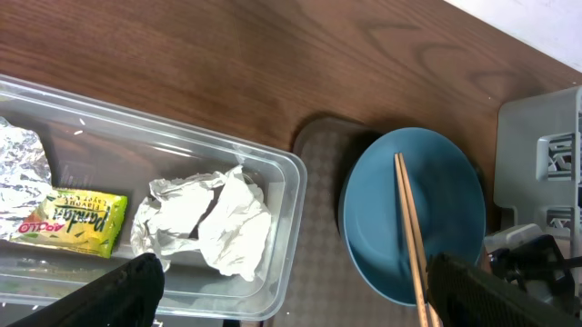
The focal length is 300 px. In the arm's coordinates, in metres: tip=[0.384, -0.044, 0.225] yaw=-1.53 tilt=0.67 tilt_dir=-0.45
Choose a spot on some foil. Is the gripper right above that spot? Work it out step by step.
Foil: pixel (25, 169)
Going straight down, the gripper lands at: (218, 223)
Offset right in the image ≈ -0.161 m
Offset up in the image ≈ 0.047 m
Image right, in the arm's axes = (cos(yaw), sin(yaw)) = (cos(-1.53), sin(-1.53)) = (0.041, -0.999)
Image up, in the arm's axes = (-sin(yaw), cos(yaw)) = (0.999, 0.041)
Move = offset right × image right + offset up × image up = -0.161 × (0.041, -0.999) + 0.047 × (0.999, 0.041) = (0.040, 0.163) m
Goal = tip + move = (0.384, -0.044) + (0.040, 0.163) = (0.424, 0.119) m
Distance to move = √(0.040² + 0.163²) = 0.168 m
Lined up (within 0.02 m)? 0.168 ≥ 0.02, so no
